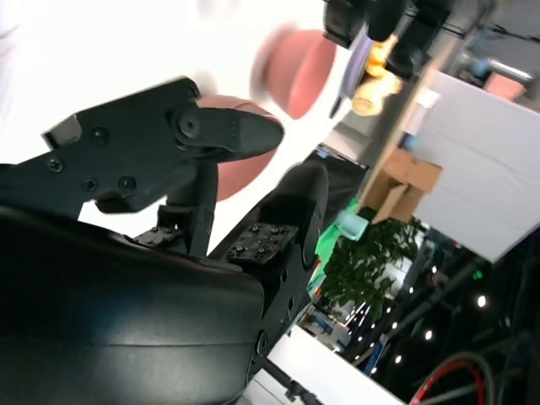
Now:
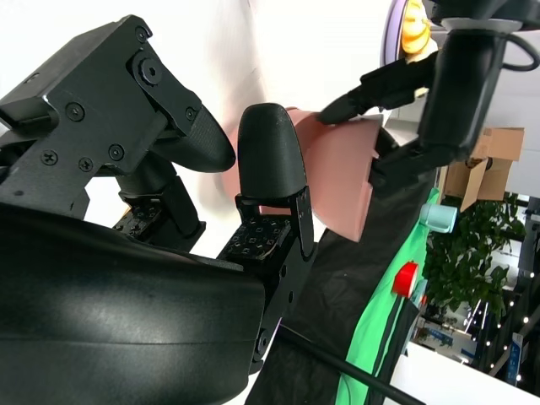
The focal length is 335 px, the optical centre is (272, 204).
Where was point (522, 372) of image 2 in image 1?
[378, 366]
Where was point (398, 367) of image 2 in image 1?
[280, 345]
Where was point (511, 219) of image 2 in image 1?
[410, 240]
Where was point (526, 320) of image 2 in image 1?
[394, 325]
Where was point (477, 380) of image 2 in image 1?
[341, 369]
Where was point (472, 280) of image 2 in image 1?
[364, 284]
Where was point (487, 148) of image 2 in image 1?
[410, 175]
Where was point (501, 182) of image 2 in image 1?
[411, 207]
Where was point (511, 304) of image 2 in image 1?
[388, 310]
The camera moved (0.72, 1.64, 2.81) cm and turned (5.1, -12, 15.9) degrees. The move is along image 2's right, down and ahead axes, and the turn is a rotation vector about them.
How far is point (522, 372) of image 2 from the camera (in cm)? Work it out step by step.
Same point in image 1: (378, 366)
Lens distortion: small
Corrected for the turn = (378, 366) rotated by (-5.1, 12, -15.9) degrees = (523, 373)
Shift in x = 523 - 522 = 1 px, too small to triangulate
Estimated depth: about 370.4 cm
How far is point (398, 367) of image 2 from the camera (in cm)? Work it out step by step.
Same point in image 1: (280, 345)
Lens distortion: small
Corrected for the turn = (280, 345) rotated by (-5.1, 12, -15.9) degrees = (399, 369)
Shift in y = 369 - 367 = 2 px, too small to triangulate
Estimated depth: about 171.6 cm
